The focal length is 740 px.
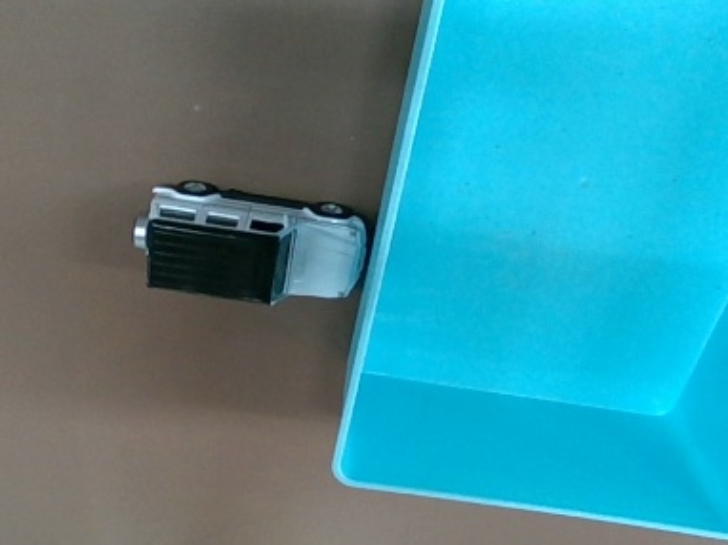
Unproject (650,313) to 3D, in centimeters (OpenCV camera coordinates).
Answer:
(17.6, 2.6, 47.6)

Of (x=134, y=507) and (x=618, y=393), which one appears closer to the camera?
(x=618, y=393)

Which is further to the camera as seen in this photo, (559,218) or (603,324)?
(603,324)

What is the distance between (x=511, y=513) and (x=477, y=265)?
21.0 centimetres

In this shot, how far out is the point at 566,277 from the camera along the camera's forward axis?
18.27 inches

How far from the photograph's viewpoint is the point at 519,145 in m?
0.43

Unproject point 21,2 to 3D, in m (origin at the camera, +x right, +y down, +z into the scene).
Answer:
(-0.181, -0.143, 0.380)

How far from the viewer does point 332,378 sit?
49.3cm

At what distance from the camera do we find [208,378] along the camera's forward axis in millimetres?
490

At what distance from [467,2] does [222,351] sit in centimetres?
25.5

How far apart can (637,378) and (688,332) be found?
1.67 inches

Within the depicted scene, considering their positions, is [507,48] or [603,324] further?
[603,324]

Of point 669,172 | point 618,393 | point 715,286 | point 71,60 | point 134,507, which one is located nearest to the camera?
point 71,60

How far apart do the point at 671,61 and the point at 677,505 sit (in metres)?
0.25

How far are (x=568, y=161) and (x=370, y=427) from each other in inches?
7.51

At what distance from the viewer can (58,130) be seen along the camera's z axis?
0.41 meters

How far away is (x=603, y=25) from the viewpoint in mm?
401

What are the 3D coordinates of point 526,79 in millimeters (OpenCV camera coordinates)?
(85, -102, 411)

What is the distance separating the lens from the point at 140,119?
41.2 centimetres

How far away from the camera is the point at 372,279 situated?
36.1 centimetres

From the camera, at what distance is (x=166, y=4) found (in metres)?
0.39

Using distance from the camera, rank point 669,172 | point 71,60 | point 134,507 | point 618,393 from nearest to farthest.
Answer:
point 71,60
point 669,172
point 618,393
point 134,507

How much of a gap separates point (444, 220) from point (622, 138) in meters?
0.10
